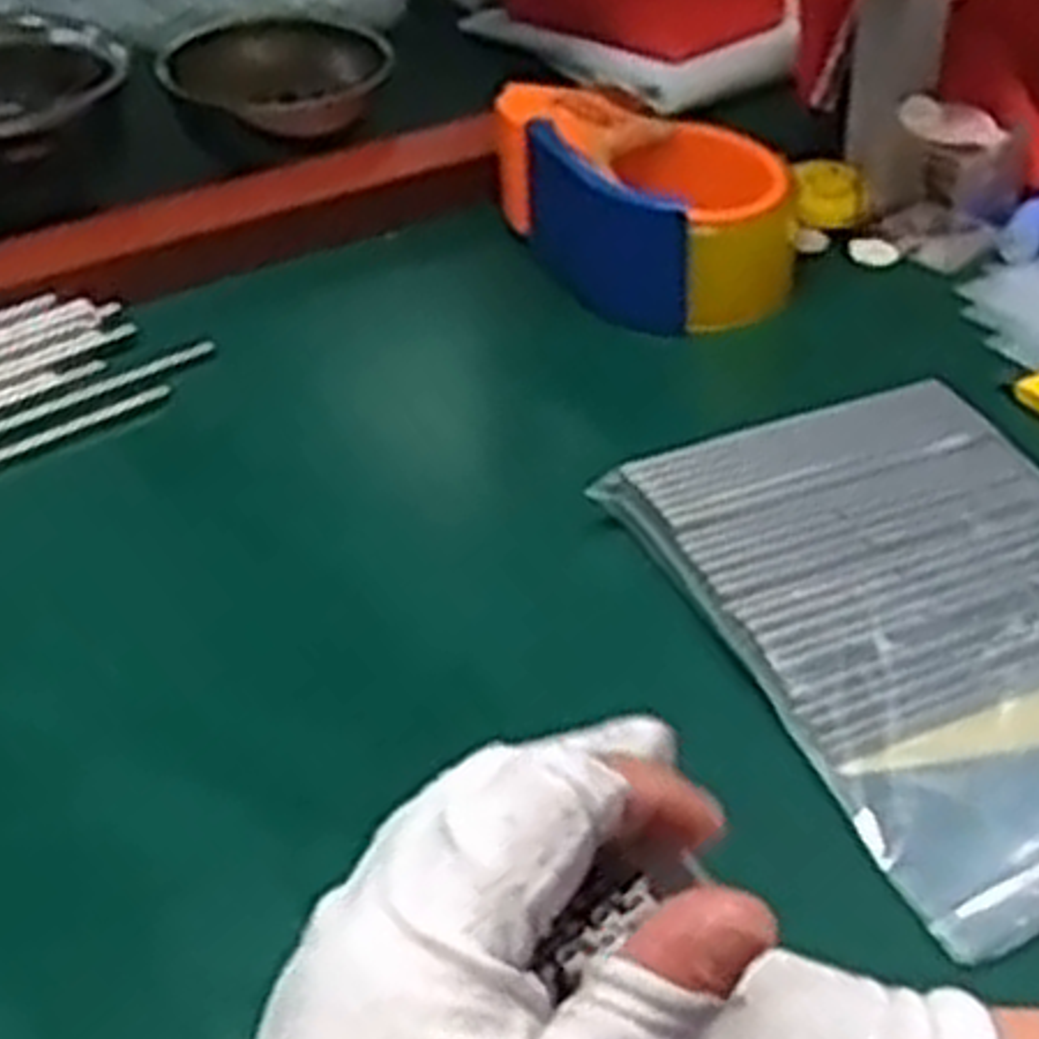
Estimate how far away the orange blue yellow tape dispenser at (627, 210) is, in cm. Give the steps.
Edges: (498, 172), (796, 255)
Real size ≈ 13.9 cm
Size in pixels = √((796 − 498)² + (255 − 172)²) = 309 px
Focal length ≈ 1730 px
Depth = focal length × real size ÷ size in pixels = 1730 × 13.9 ÷ 309 = 77.8 cm
